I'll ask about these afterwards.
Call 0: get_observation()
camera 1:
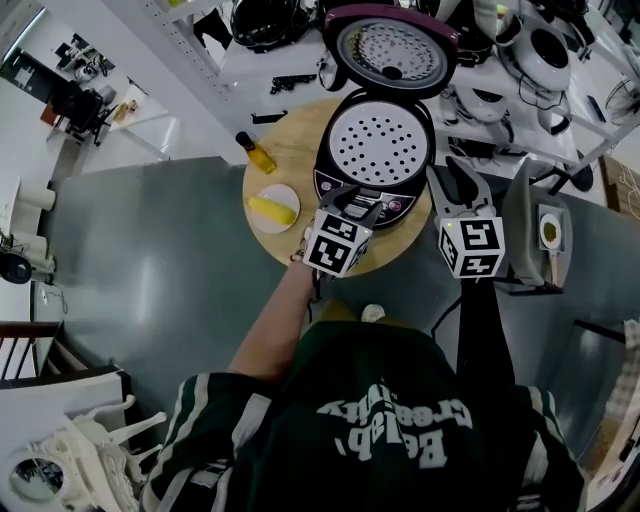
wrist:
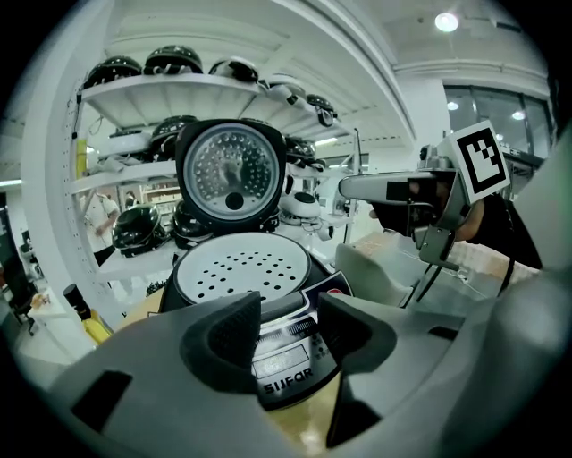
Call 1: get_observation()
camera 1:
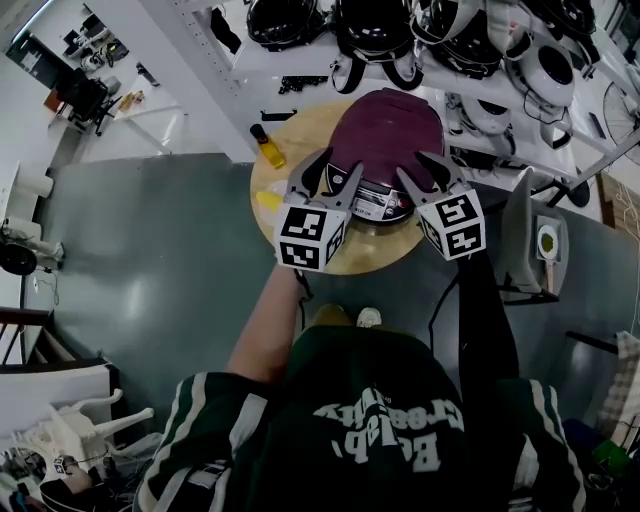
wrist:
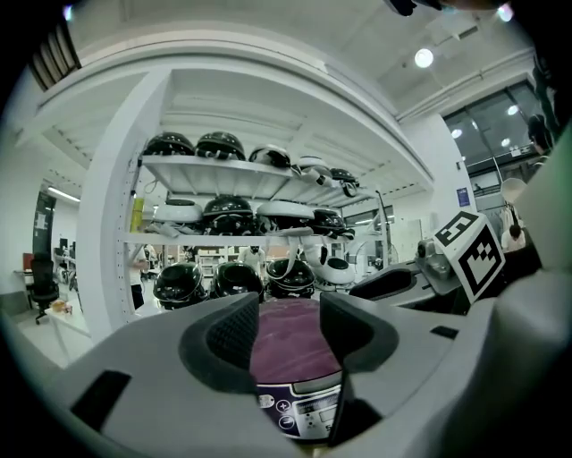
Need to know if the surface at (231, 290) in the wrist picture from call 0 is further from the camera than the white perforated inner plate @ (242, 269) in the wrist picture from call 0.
no

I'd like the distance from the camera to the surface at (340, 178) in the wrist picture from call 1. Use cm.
107.0 centimeters

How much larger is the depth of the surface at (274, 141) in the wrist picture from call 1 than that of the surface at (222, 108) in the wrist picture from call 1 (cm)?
65.2 centimeters

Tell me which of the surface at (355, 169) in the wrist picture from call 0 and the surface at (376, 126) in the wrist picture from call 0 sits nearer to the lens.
the surface at (355, 169) in the wrist picture from call 0

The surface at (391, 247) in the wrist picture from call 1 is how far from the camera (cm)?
348.4 centimeters

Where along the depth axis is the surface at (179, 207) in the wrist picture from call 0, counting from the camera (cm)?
62.2 centimeters

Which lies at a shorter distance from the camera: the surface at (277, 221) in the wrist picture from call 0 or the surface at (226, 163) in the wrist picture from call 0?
the surface at (226, 163) in the wrist picture from call 0

